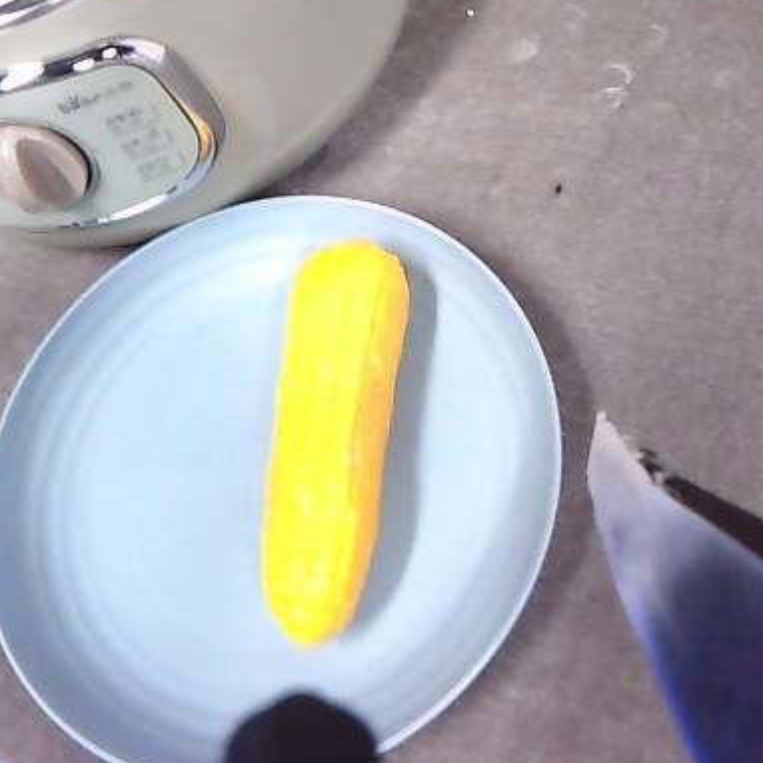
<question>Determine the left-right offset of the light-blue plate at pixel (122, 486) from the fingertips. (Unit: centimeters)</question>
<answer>6.0 cm to the left, approximately.</answer>
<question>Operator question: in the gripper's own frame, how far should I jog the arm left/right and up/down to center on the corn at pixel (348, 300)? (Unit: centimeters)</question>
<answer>Move 2.0 cm to the right and 3.8 cm down.</answer>
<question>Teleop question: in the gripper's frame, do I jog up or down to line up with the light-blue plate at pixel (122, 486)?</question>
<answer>It's down.</answer>
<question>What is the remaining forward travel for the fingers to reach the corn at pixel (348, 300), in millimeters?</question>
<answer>Roughly 160 mm ahead of the tips.</answer>
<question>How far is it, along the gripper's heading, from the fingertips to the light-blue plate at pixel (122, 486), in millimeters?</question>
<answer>It's 166 mm.</answer>
